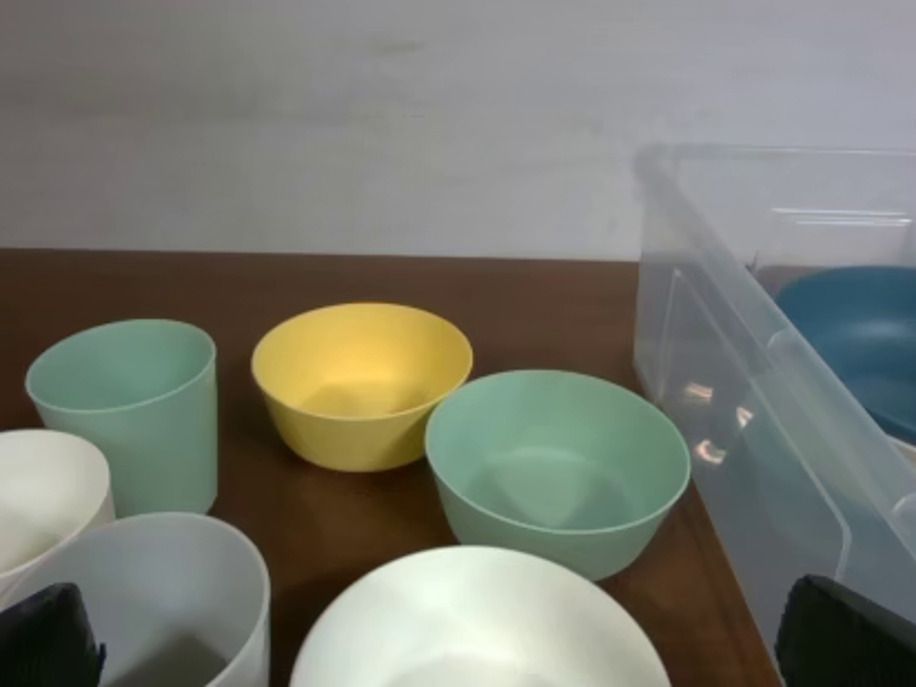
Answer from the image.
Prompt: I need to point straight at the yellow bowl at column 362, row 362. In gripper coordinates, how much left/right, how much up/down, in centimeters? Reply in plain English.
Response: To line the gripper up with the yellow bowl at column 362, row 362 in its own frame, it should move 5.2 centimeters left and 12.2 centimeters down.

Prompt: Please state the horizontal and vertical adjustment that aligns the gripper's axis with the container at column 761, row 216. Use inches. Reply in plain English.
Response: To line the gripper up with the container at column 761, row 216 in its own frame, it should move 7.7 inches right and 1.6 inches down.

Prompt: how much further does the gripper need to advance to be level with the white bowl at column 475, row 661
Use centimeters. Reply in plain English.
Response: In the pointing direction, the distance still to close between the jaws and the white bowl at column 475, row 661 is 12.5 centimeters.

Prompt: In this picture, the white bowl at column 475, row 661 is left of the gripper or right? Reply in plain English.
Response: Relative to the end effector, the white bowl at column 475, row 661 falls on the right.

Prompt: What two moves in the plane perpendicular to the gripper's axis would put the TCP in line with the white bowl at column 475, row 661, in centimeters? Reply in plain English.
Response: To center the white bowl at column 475, row 661 on the tool axis, the gripper moves 1.2 centimeters right and 15.0 centimeters down.

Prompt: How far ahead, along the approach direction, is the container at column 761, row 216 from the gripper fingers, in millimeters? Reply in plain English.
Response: Along the tool axis, the container at column 761, row 216 sits beyond the tool tip by 372 millimeters.

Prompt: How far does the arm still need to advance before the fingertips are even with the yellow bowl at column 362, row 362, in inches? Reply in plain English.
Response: In the gripper's forward direction, the gap from the tips to the yellow bowl at column 362, row 362 measures 13.0 inches.

